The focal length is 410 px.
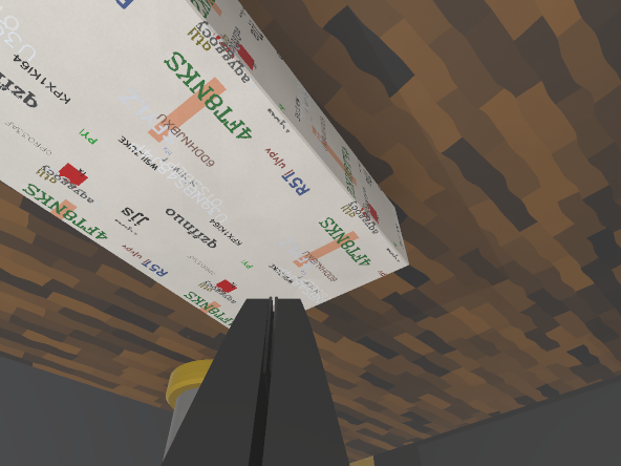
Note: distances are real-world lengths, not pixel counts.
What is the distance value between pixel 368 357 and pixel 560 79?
0.253 metres

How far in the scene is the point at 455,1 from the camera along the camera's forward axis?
16.6cm

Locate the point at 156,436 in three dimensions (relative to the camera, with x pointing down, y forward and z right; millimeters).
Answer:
(308, 613, -233)

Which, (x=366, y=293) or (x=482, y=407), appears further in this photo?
(x=482, y=407)

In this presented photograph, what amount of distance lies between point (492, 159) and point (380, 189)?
0.196ft

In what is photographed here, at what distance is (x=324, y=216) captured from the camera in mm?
182

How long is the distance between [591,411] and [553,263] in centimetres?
30.1

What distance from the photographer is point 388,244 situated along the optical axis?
195mm

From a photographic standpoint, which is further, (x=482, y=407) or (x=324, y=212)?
(x=482, y=407)

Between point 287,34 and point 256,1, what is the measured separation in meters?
0.017

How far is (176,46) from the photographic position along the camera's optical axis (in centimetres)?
13.1

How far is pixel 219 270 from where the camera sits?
0.206 metres

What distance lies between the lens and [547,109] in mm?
199

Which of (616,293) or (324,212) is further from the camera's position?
(616,293)

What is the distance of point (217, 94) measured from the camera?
143 millimetres

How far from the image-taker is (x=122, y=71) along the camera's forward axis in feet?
0.447

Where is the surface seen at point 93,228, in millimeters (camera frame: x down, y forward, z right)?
(-2, 185, -99)
